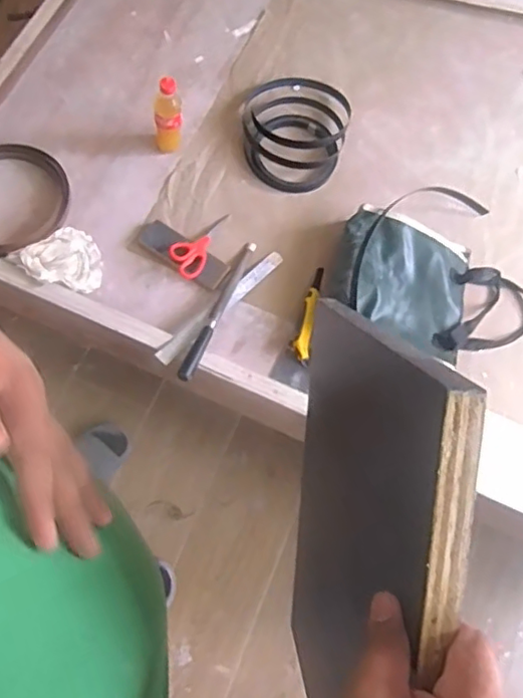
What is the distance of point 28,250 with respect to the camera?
42.74 inches

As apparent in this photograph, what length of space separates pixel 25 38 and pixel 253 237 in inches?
26.04

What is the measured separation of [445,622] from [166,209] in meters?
0.975

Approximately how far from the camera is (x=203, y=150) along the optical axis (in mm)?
1214

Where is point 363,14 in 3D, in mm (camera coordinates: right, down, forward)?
(228, -757, 1341)

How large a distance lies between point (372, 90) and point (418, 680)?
4.039 feet

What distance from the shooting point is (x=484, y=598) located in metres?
1.363

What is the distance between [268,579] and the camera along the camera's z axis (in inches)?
51.30

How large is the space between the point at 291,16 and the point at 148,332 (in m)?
0.814

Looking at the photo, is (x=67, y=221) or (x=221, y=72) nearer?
(x=67, y=221)

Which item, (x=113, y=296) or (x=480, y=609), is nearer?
(x=113, y=296)

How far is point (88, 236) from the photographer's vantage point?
44.46 inches

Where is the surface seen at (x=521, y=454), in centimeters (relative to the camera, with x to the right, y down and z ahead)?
(45.8, 18.4, 112.8)

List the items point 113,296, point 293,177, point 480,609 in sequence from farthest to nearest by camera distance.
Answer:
point 480,609 > point 293,177 > point 113,296

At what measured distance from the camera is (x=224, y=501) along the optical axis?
1.340 meters

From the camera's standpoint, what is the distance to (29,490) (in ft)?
1.018

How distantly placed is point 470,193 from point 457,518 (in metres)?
1.071

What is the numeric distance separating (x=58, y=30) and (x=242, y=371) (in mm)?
850

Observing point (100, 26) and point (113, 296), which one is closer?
point (113, 296)

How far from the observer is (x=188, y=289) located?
1132 mm

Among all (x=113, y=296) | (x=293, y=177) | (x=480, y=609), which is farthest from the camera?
(x=480, y=609)

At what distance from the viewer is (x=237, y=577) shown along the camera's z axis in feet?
4.277

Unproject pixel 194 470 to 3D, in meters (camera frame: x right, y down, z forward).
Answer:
(-0.154, 0.266, 1.351)
